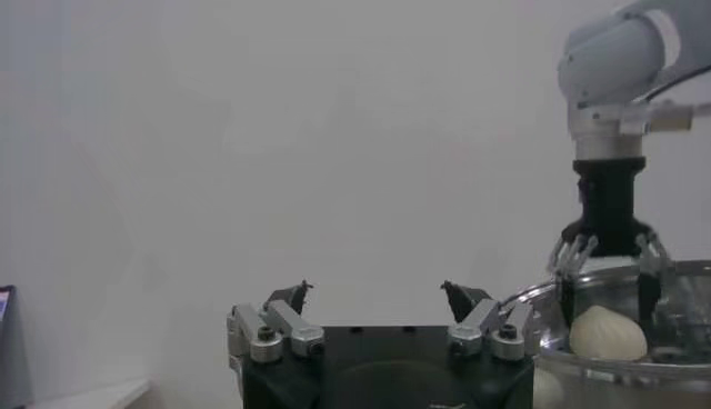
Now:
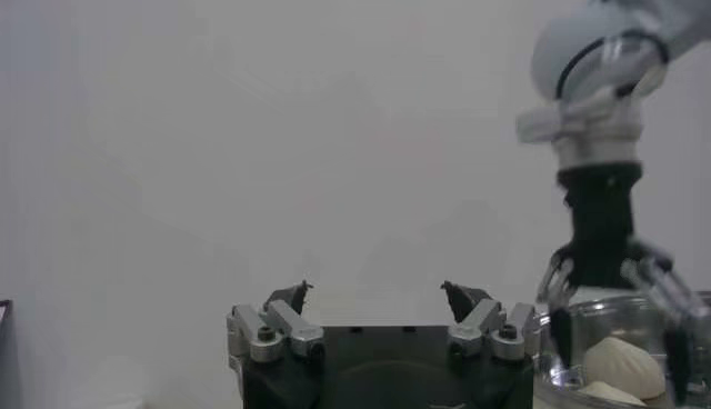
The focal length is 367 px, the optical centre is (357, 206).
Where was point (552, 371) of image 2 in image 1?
[542, 342]
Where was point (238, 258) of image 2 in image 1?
[236, 241]
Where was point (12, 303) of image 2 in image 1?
[16, 290]
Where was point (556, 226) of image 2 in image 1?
[547, 204]
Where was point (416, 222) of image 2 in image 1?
[410, 203]
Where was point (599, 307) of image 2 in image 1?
[586, 279]
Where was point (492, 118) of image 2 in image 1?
[484, 98]
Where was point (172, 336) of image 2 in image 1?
[174, 319]
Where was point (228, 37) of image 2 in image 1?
[219, 21]
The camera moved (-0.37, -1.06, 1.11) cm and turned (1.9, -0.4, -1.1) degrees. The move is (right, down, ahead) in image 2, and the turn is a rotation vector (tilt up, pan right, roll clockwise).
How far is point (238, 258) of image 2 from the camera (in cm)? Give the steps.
Same point in image 1: (236, 241)
Lens distortion: small
Corrected for the turn = (236, 241) rotated by (-1.9, 0.4, 1.1) degrees = (238, 251)
Parallax in y = 251 − 258 = -7 px, too small to triangulate
Estimated depth ≈ 66.4 cm
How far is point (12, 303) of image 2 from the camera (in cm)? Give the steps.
Same point in image 1: (16, 290)
Lens distortion: small
Corrected for the turn = (16, 290) rotated by (-1.9, 0.4, 1.1) degrees = (16, 296)
Parallax in y = 296 − 303 = -7 px, too small to triangulate
Estimated depth ≈ 67.3 cm
